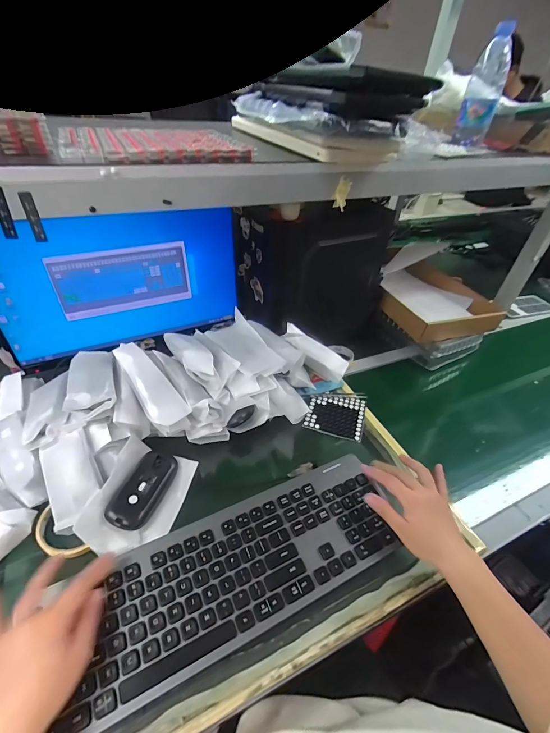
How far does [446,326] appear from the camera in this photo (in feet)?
2.664

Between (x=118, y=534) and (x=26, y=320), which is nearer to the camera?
(x=118, y=534)

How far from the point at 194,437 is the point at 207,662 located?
258 millimetres

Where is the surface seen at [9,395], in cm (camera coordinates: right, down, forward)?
(-41.7, 4.6, 51.5)

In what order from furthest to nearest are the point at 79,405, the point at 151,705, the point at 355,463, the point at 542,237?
the point at 542,237
the point at 355,463
the point at 79,405
the point at 151,705

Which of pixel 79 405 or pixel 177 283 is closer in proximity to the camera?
pixel 79 405

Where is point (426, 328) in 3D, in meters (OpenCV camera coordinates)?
(0.359, -0.091, 0.774)

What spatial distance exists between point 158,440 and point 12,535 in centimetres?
19.5

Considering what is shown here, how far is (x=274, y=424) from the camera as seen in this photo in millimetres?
558

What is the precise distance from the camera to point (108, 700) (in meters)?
0.292

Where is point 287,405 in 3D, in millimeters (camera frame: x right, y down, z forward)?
(21, 65, 544)

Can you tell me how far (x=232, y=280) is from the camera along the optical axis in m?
0.773

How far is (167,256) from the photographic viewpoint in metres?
0.678

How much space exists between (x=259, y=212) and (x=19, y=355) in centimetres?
55.9

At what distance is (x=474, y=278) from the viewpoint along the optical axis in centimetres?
144.7

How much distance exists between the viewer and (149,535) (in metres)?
0.412

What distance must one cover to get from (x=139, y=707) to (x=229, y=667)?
0.083m

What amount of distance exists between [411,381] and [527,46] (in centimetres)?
179.1

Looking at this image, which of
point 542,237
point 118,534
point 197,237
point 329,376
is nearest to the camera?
point 118,534

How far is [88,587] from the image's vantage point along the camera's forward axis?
0.321 m

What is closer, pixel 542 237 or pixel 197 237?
pixel 197 237

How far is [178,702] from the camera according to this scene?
11.97 inches

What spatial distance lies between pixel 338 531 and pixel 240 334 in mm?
324
